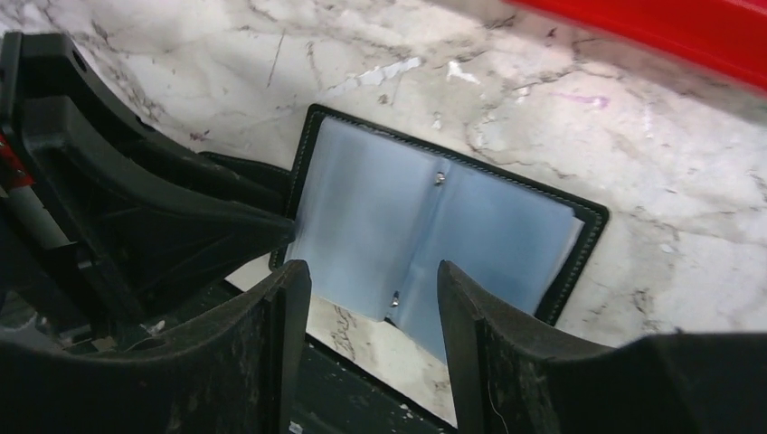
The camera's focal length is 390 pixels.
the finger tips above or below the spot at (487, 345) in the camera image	above
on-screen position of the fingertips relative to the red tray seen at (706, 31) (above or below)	below
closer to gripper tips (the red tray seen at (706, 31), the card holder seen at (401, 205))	the card holder
